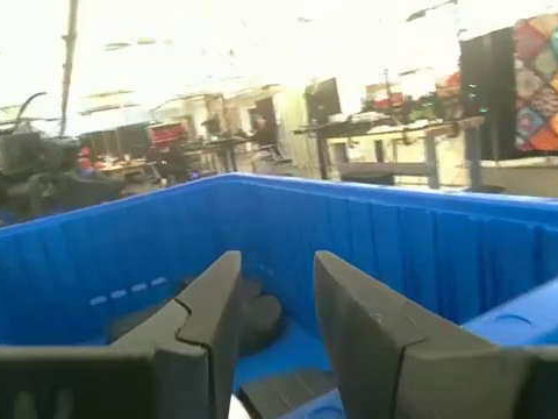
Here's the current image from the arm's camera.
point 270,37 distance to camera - 4.8 m
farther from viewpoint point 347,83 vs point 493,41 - Point 347,83
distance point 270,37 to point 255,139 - 1.3 m
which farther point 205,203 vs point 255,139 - Point 255,139
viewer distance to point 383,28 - 4.0 m
